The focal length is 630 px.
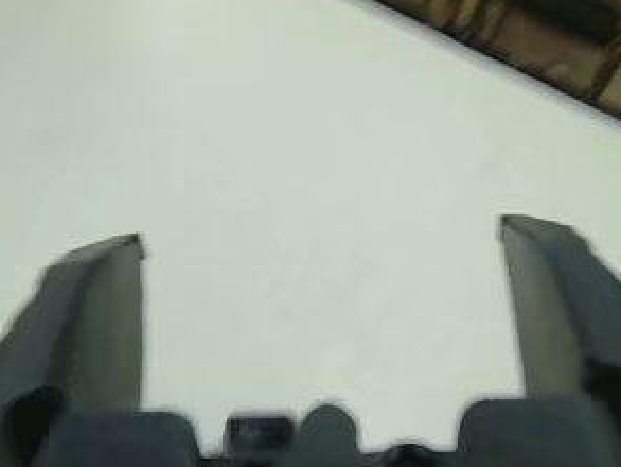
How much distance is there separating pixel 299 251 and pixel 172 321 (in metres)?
0.083

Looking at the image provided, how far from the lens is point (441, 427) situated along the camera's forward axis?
0.268 m

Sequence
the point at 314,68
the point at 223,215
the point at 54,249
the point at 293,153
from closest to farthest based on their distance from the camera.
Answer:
the point at 54,249, the point at 223,215, the point at 293,153, the point at 314,68

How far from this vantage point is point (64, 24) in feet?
1.474

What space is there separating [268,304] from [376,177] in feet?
0.470

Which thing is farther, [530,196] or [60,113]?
[530,196]

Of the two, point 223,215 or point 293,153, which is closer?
point 223,215

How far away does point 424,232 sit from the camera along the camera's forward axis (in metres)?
0.374

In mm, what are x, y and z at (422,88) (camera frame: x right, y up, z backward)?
(94, 121, -526)

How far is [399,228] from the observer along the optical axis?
0.370 metres

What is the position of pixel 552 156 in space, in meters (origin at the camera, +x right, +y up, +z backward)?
(0.193, 0.062, -0.496)

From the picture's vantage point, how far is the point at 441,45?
1.999 ft

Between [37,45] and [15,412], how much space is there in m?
0.398

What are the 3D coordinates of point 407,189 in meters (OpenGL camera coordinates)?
(0.063, 0.028, -0.404)

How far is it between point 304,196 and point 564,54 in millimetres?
2235

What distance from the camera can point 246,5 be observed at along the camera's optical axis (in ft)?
1.827

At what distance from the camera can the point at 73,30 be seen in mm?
444

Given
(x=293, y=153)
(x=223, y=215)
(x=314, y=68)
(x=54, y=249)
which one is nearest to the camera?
(x=54, y=249)

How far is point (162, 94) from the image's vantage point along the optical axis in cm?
41.3

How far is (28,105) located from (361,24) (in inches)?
13.08

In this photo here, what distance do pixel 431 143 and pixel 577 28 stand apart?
5.893 feet

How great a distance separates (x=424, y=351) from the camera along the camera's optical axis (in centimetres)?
30.0
